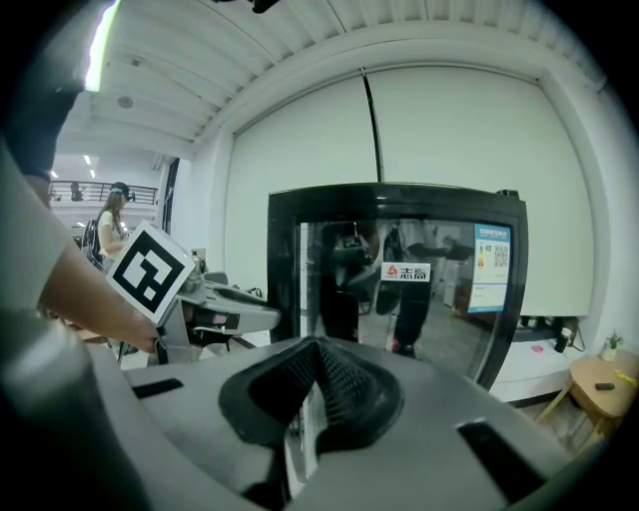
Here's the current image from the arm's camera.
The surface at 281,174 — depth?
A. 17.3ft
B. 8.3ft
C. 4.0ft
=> C
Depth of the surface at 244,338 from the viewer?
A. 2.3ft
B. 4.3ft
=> B
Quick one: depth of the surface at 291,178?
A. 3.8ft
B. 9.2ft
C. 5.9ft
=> A
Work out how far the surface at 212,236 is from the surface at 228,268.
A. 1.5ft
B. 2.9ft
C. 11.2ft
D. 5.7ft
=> A
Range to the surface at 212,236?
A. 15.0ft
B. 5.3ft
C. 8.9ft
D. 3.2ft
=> B
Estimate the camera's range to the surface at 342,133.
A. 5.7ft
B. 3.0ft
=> B
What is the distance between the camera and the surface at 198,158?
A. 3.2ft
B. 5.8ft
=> B
